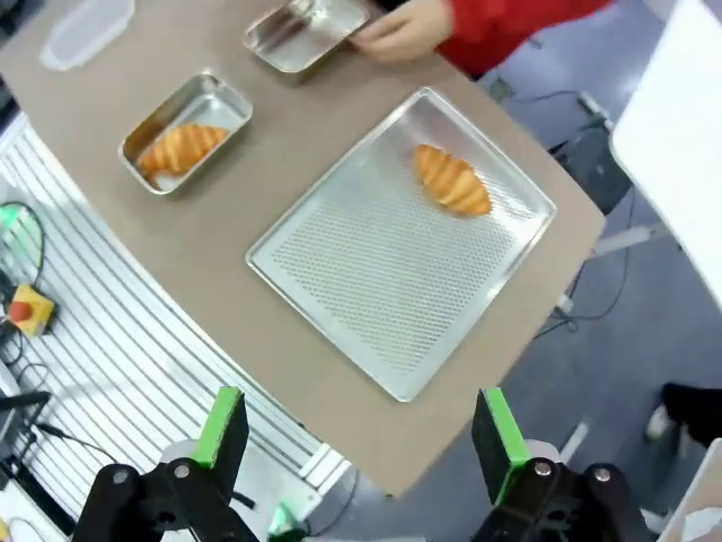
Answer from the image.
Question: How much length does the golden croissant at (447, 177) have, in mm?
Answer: Approximately 139 millimetres

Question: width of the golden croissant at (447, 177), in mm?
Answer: Approximately 71 millimetres

